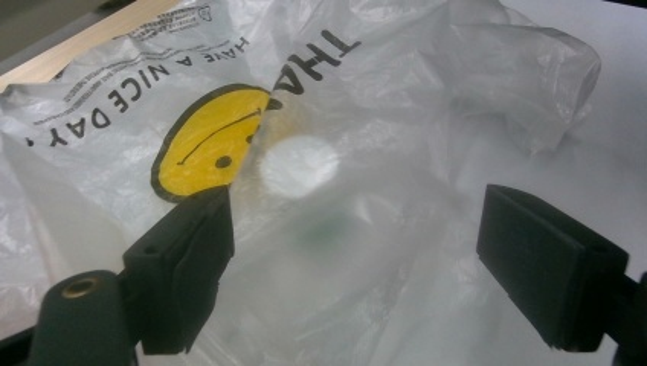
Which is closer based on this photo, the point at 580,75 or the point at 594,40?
the point at 580,75

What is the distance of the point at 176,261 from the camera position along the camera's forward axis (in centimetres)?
6.8

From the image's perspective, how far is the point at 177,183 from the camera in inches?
8.87

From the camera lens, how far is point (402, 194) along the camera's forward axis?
0.21 metres

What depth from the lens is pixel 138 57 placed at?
24.9 centimetres

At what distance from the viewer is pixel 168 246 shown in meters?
0.07

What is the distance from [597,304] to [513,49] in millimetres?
186

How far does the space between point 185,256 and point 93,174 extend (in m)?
0.20

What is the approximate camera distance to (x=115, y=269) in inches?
7.34

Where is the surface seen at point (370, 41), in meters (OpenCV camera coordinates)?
(0.032, -0.093, 0.219)

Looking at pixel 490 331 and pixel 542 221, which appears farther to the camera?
pixel 490 331

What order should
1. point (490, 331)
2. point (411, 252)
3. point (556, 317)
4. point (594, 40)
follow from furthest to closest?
point (594, 40) → point (411, 252) → point (490, 331) → point (556, 317)

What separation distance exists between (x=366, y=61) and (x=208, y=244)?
0.17 m

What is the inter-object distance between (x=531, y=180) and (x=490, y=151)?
33 millimetres

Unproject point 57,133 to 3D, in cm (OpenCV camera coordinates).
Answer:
(-18.2, -3.4, 22.5)

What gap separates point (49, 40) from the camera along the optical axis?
4.035 ft

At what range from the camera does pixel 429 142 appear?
227mm

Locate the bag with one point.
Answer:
(366, 153)
